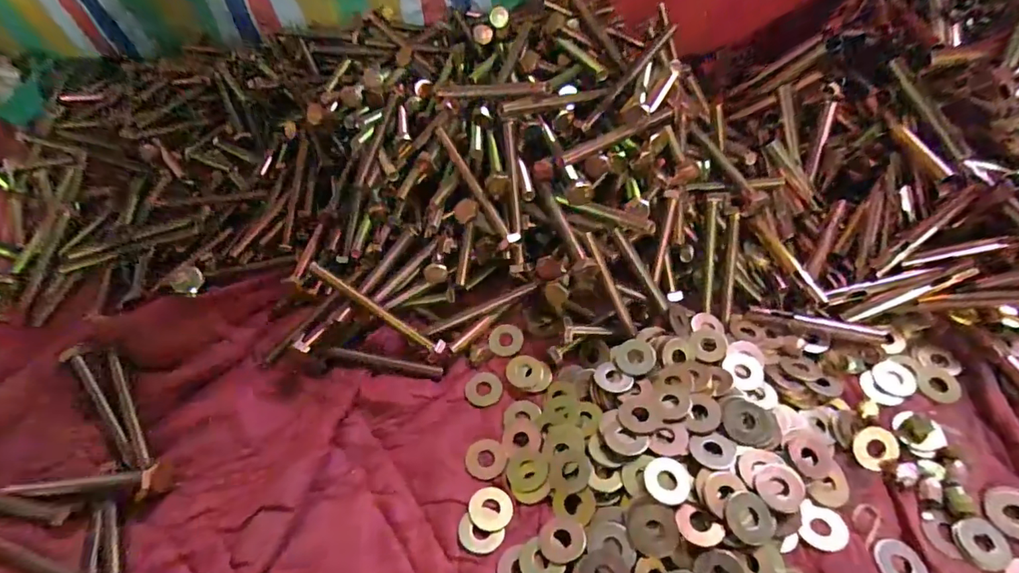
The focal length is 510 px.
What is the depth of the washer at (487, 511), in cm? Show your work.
Edge pixels: (467, 510), (514, 510)
Physical size ≈ 2.6 cm
Size in the image = 514 − 467 = 47 px
Distance from the camera = focal length × physical size ÷ size in the image = 510 × 2.6 ÷ 47 = 28.2 cm
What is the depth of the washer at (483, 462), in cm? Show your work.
Edge pixels: (464, 459), (507, 459)
Physical size ≈ 2.6 cm
Size in the image = 507 − 464 = 43 px
Distance from the camera = focal length × physical size ÷ size in the image = 510 × 2.6 ÷ 43 = 30.8 cm
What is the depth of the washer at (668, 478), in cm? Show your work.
Edge pixels: (643, 480), (692, 480)
Physical size ≈ 2.7 cm
Size in the image = 692 − 643 = 49 px
Distance from the camera = focal length × physical size ÷ size in the image = 510 × 2.7 ÷ 49 = 28.1 cm
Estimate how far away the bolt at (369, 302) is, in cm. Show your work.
Edge pixels: (308, 267), (443, 351)
Physical size ≈ 10.8 cm
Size in the image = √((443 − 308)² + (351 − 267)²) = 159 px
Distance from the camera = focal length × physical size ÷ size in the image = 510 × 10.8 ÷ 159 = 34.6 cm
